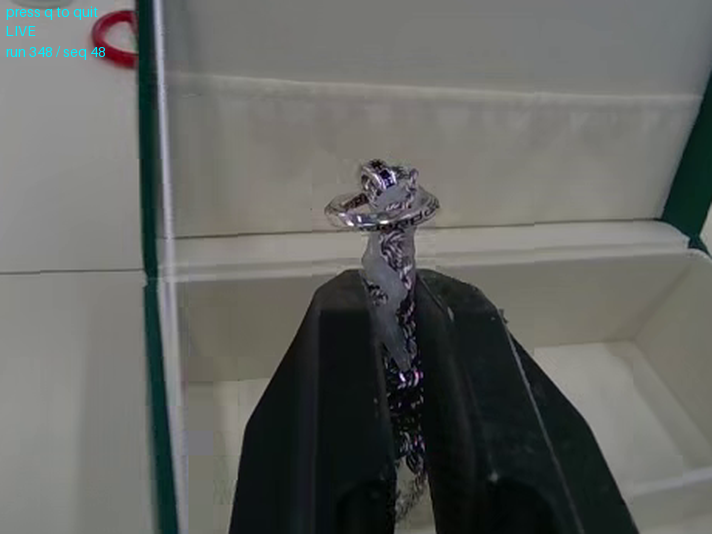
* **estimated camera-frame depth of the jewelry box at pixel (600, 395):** 26.4 cm.
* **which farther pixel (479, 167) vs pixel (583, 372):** Pixel (583, 372).
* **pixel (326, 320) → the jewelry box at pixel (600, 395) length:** 22.1 cm.
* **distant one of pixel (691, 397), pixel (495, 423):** Pixel (691, 397).
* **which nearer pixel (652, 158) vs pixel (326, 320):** Pixel (326, 320).
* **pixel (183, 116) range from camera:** 17.7 cm.
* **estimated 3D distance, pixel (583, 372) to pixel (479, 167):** 10.9 cm.
